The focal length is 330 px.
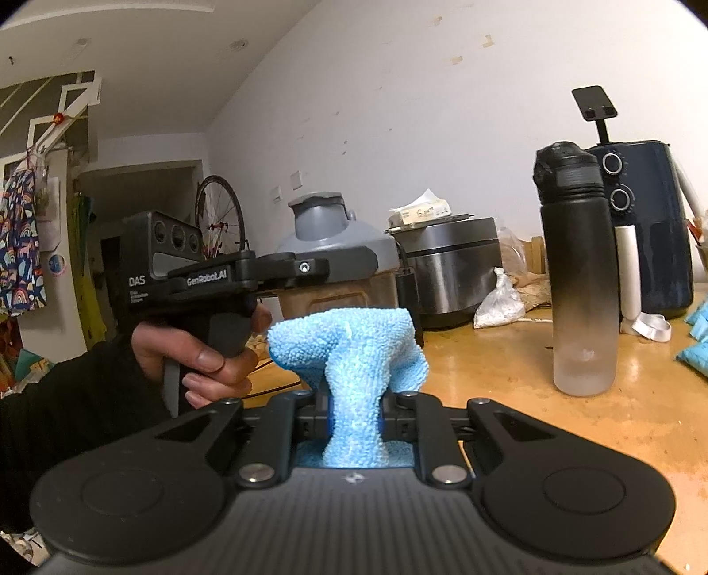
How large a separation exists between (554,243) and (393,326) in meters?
0.244

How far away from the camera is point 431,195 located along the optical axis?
29.16 inches

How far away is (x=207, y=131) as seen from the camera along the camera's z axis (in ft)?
8.635

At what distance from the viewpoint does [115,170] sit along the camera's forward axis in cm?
216.3

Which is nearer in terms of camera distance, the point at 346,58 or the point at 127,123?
the point at 346,58

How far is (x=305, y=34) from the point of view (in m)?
1.424

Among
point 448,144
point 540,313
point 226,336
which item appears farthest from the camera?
point 448,144

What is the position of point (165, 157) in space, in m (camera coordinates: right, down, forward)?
(-1.662, -1.260, 2.416)

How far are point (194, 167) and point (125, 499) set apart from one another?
3233mm

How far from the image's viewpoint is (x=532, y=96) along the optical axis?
0.769 meters

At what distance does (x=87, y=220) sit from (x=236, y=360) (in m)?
2.750

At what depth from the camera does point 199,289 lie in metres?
0.171

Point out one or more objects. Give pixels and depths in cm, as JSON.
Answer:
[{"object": "upright container", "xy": [322, 230], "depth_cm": 20.3}, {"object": "blue cloth", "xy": [354, 350], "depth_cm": 10.6}]

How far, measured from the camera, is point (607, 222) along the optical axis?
231mm

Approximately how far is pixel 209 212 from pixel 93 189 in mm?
1338

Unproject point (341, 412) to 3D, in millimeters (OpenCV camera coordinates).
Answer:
(-3, 35, 96)

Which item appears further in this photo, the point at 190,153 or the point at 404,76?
the point at 190,153

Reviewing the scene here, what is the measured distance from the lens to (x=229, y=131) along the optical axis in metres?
2.280
